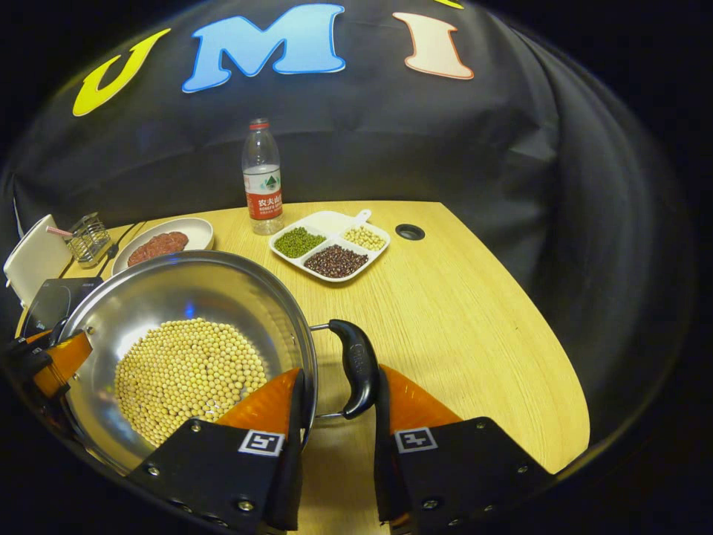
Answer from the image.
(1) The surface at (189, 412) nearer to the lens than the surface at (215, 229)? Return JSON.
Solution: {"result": true}
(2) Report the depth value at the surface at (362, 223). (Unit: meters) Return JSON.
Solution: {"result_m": 0.392}
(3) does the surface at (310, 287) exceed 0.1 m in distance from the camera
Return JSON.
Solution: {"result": true}
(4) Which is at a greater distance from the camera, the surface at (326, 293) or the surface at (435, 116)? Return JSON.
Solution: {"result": "surface at (435, 116)"}
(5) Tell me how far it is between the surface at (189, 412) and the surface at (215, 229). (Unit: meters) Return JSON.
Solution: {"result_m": 0.379}
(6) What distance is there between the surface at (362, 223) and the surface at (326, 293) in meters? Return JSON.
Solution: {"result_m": 0.169}
